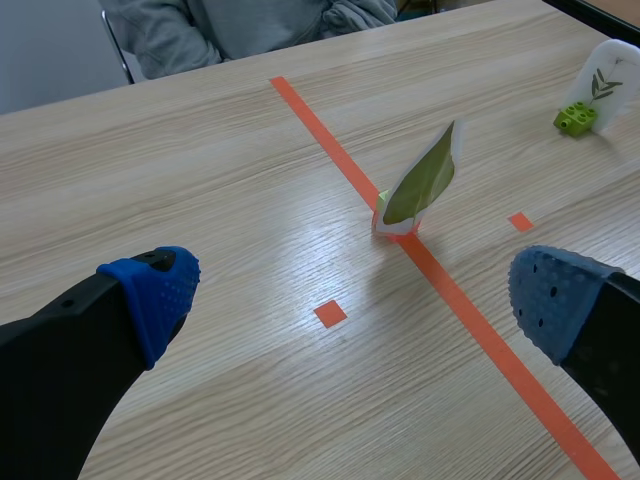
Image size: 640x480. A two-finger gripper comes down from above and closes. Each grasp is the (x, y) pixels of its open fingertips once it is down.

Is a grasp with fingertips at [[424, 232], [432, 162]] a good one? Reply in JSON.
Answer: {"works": false, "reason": "finger_hits_object"}

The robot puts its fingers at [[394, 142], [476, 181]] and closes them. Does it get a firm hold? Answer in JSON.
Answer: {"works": true}

